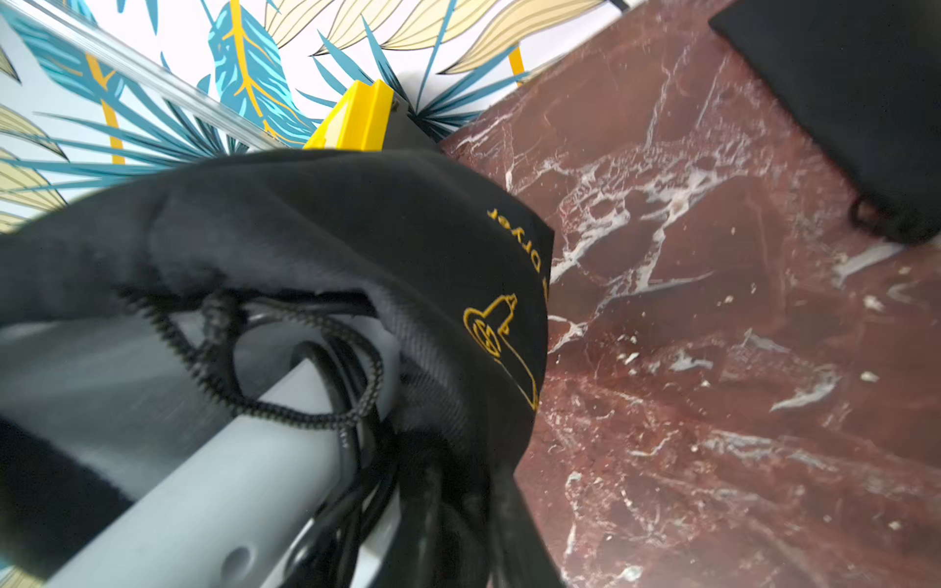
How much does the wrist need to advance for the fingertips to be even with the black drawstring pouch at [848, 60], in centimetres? 21.1 cm
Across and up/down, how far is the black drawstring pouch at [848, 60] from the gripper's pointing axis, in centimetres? right: 26.6 cm, then up: 11.8 cm
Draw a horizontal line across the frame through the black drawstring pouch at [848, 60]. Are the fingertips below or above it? below
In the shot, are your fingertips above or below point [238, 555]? above
